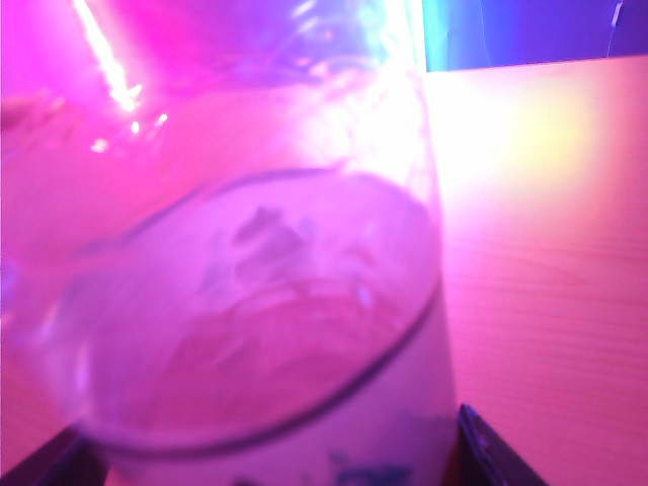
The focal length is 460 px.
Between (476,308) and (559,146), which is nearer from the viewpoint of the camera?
(476,308)

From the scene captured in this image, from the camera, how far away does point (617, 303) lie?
220 mm

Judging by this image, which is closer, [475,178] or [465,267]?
[465,267]

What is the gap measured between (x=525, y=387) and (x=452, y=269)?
85 millimetres

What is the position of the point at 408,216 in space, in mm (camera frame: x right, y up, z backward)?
(55, 18, -319)

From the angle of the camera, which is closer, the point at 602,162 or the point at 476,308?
the point at 476,308

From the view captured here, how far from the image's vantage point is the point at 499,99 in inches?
18.34

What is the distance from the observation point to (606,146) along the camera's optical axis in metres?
0.34

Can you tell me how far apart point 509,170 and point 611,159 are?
68 millimetres

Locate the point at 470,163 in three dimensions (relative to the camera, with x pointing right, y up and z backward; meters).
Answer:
(0.112, 0.062, -0.368)

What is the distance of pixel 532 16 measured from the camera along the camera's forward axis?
1478 mm

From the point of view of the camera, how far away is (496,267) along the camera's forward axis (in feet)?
0.85

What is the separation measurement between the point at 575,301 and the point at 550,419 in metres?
0.07

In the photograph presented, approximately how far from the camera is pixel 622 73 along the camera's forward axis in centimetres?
45.9

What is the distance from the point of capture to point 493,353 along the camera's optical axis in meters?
0.21

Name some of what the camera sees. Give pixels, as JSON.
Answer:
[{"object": "bottle", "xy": [262, 303]}]

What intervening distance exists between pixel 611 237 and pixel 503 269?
0.06m

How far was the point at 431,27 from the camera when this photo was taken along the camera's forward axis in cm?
162.5
